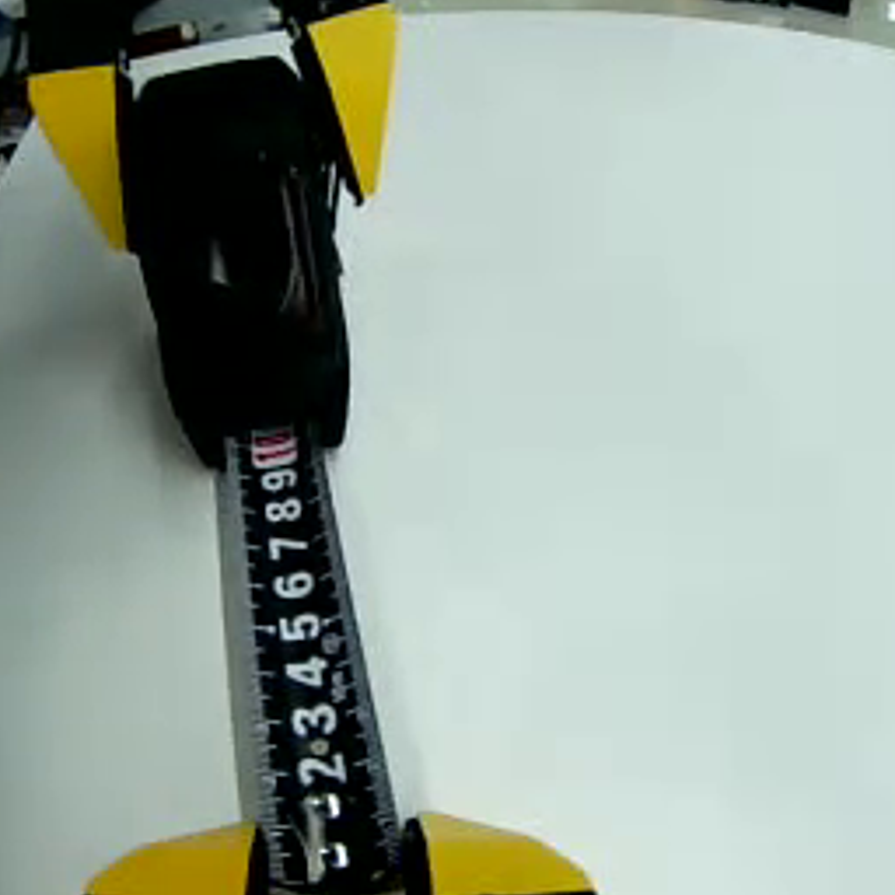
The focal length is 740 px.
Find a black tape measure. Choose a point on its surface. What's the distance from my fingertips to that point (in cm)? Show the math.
Where the fingertips would meet: pixel (366, 813), depth ≈ 12.5 cm
Black tape measure: pixel (326, 816), depth ≈ 11.4 cm
Forward = object depth − fingertip depth = 11.4 − 12.5 = -1.1 cm
Right of the fingertips ≈ -0.7 cm
Down from the fingertips ≈ -0.5 cm
Total distance = √(forward² + right² + down²) = √((-1.1)² + (-0.7)² + (-0.5)²) = 1.4 cm
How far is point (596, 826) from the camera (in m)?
0.121
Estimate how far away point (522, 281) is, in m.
0.229
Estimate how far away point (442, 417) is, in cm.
19.1
